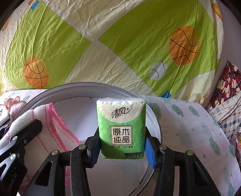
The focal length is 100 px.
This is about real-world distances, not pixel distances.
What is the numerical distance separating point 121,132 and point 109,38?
0.256 meters

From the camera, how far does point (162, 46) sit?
255mm

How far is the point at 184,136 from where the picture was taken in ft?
0.623

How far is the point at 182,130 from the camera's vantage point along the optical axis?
205 mm

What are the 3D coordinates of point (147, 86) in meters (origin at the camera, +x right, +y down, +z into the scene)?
(0.096, -0.043, 0.331)

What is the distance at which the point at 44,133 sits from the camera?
0.293ft

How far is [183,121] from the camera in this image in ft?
0.784

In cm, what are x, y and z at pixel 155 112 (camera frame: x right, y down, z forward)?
(10.2, 4.1, 26.6)

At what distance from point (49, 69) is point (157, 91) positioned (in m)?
0.407

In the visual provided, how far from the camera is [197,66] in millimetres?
271

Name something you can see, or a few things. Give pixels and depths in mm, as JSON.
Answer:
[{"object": "bed", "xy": [198, 121], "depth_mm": 240}, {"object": "green tissue pack", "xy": [121, 130], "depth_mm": 90}]

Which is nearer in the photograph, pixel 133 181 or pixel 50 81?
pixel 133 181

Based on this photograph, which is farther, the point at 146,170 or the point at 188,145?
the point at 188,145

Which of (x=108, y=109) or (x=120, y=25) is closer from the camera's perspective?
(x=108, y=109)

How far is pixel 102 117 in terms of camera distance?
3.61 inches

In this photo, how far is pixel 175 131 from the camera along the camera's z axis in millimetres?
204

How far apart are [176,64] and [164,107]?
0.532 ft

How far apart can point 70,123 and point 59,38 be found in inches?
9.74
